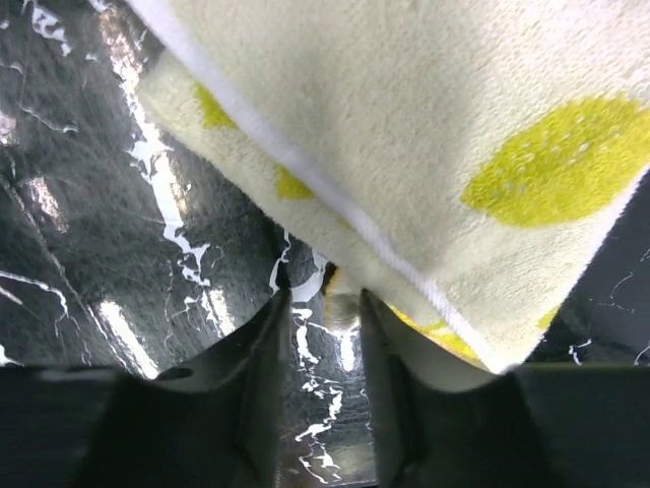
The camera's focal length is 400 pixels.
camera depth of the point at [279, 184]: 9.2 centimeters
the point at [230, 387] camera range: 6.4 centimeters
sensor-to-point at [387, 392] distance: 7.7 centimeters
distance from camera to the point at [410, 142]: 8.1 centimeters
